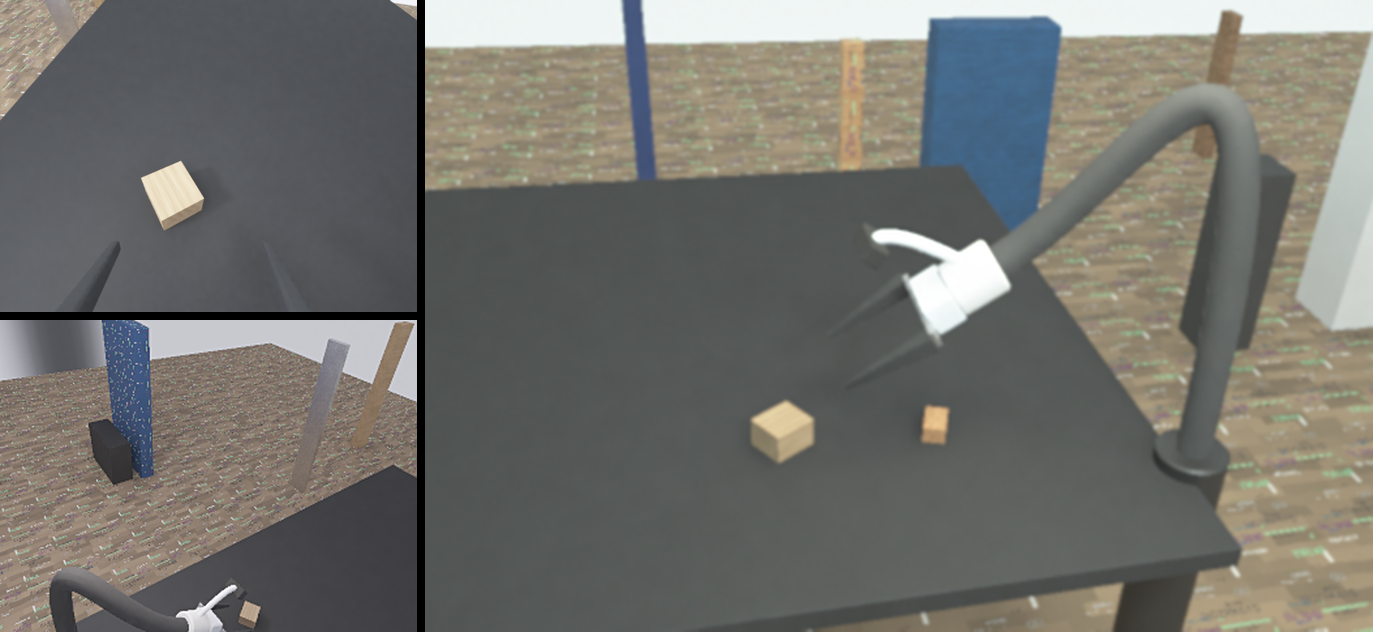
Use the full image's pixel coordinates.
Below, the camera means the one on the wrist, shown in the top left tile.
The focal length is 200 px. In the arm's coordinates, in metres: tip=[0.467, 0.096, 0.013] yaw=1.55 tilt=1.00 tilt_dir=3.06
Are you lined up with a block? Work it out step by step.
Block: pixel (173, 194)
Going straight down, the gripper lands at: (188, 263)
Error right in the picture ≈ -0.020 m
Error up in the picture ≈ 0.062 m
Picture right, in the arm's axes = (cos(yaw), sin(yaw)) = (cos(1.55), sin(1.55)) = (0.021, 1.000)
Picture up, in the arm's axes = (-sin(yaw), cos(yaw)) = (-1.000, 0.021)
Move = error right × picture right + error up × picture up = -0.020 × (0.021, 1.000) + 0.062 × (-1.000, 0.021) = (-0.062, -0.019) m
Target = tip + move = (0.467, 0.096) + (-0.062, -0.019) = (0.405, 0.077) m
Distance to move = √((-0.062)² + (-0.019)²) = 0.065 m
Lined up (within 0.02 m)? 0.065 ≥ 0.02, so no
